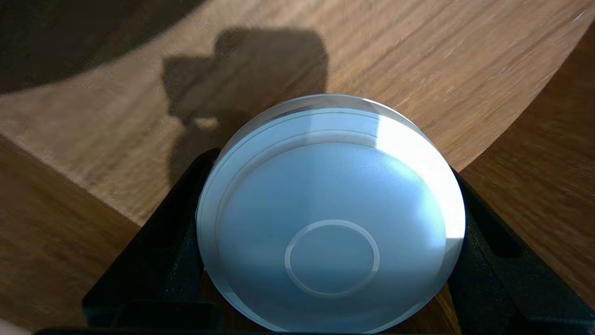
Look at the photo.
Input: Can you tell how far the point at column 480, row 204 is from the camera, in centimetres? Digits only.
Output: 8.9
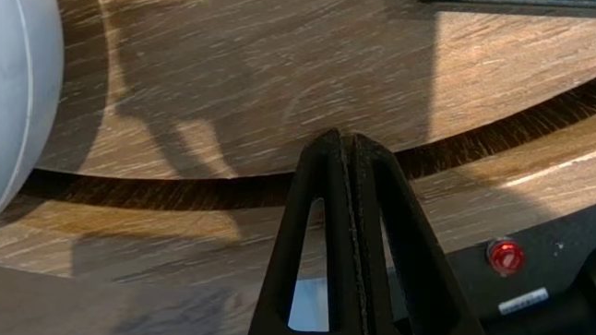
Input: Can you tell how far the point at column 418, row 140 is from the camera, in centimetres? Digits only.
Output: 14.1
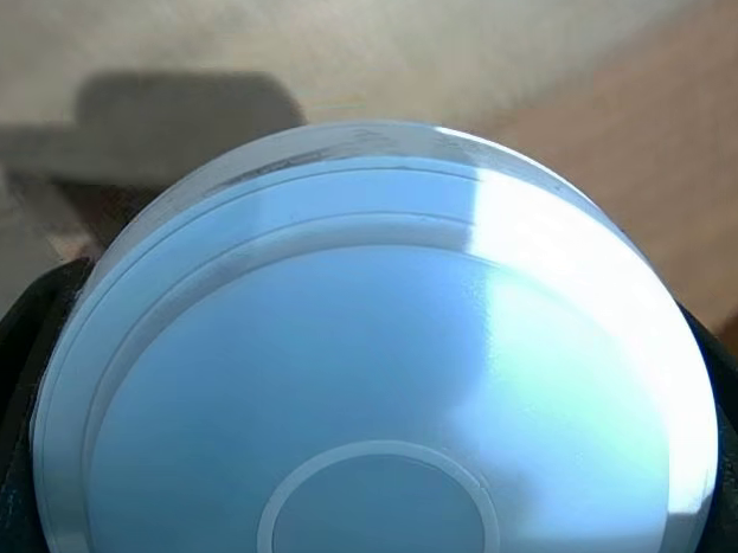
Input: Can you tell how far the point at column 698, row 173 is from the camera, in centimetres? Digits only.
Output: 30.4
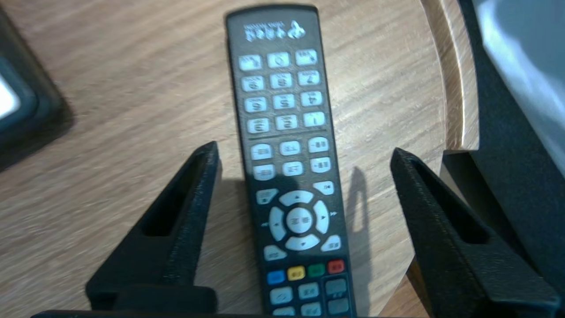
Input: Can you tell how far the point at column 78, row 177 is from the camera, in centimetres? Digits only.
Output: 15.9
